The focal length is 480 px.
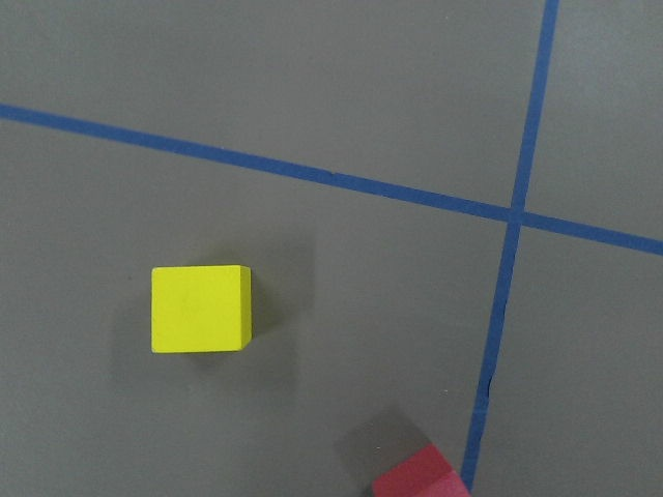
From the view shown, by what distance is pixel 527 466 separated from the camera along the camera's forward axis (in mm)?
329

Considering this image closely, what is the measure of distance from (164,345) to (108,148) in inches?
5.74

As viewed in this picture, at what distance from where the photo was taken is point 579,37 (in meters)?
0.347

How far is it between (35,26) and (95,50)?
44 mm

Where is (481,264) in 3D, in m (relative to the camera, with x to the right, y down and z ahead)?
(0.104, 0.010, 0.335)

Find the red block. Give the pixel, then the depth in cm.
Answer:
(420, 481), 29.5 cm

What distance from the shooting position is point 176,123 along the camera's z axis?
1.081 feet

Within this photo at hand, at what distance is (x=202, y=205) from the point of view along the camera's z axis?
0.327 m

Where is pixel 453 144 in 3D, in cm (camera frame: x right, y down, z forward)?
(8.6, -7.5, 33.8)

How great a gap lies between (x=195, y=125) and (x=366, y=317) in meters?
0.176

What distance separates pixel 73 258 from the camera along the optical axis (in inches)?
12.65

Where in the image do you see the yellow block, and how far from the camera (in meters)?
(202,309), 0.274 meters

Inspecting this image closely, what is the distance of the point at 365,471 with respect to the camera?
12.75 inches

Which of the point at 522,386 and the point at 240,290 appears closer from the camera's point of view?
the point at 240,290

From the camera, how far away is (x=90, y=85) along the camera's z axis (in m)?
0.328

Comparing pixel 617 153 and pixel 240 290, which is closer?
pixel 240 290

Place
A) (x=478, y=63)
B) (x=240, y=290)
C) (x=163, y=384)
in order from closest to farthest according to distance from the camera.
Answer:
(x=240, y=290) < (x=163, y=384) < (x=478, y=63)

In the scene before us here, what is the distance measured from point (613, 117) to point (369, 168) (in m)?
0.181

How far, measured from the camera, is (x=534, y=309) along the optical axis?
335mm
